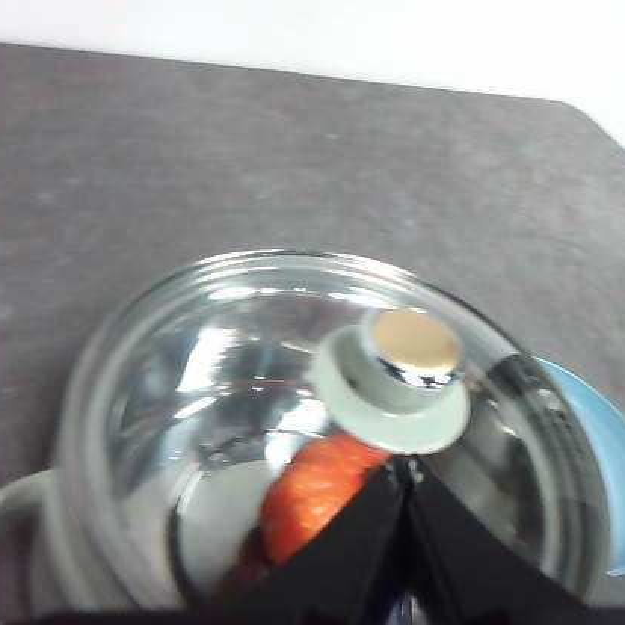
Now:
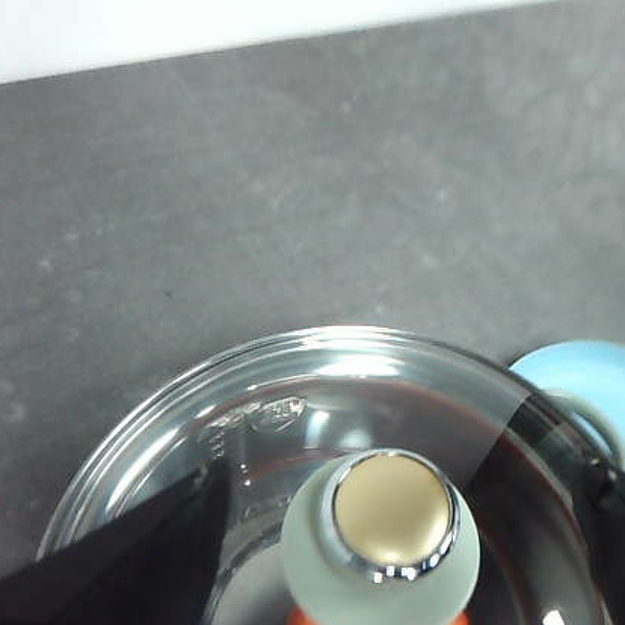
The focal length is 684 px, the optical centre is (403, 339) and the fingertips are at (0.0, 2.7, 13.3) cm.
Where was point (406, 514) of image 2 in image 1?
[423, 346]
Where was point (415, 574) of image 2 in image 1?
[424, 385]
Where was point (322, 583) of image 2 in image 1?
[347, 400]
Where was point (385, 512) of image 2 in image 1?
[408, 342]
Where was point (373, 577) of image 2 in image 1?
[393, 376]
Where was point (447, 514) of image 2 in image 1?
[453, 355]
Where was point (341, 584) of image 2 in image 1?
[362, 402]
